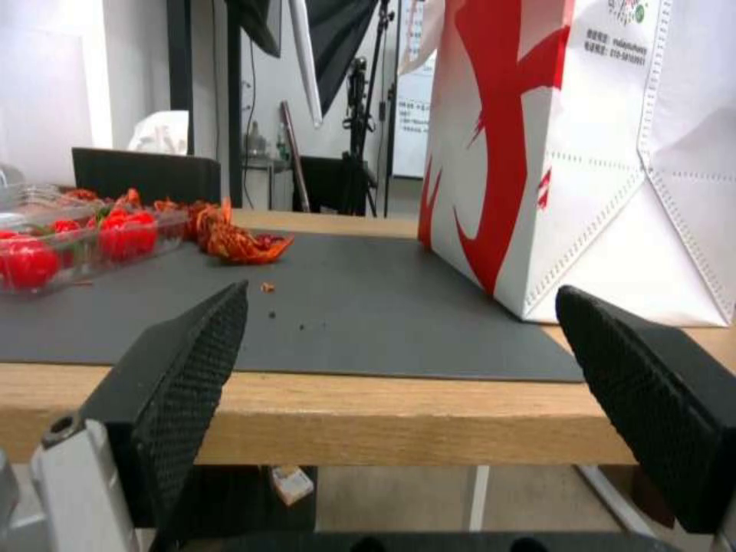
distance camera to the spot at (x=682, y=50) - 27.1 cm
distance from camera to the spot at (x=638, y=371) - 8.5 cm
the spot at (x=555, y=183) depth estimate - 27.0 cm
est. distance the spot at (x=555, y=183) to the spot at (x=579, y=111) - 4.1 cm
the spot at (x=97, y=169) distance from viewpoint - 67.4 cm
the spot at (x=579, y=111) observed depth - 26.4 cm
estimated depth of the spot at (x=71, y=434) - 6.4 cm
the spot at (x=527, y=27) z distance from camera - 27.8 cm
